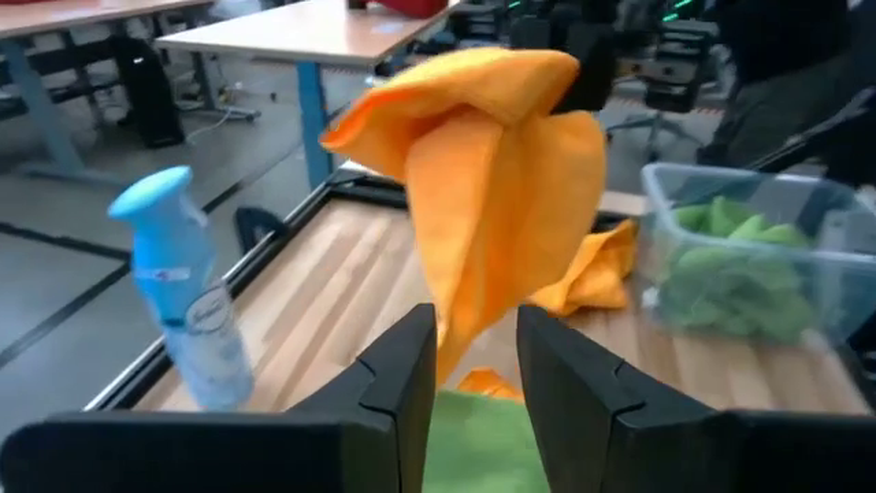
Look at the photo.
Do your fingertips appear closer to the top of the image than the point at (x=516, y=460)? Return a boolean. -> True
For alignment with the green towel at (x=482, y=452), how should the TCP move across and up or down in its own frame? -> Right: 0.022 metres / down: 0.216 metres
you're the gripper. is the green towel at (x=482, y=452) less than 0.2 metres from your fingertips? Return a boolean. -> False
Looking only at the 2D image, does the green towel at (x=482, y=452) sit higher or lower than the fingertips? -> Lower
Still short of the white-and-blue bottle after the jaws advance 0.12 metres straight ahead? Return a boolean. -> True
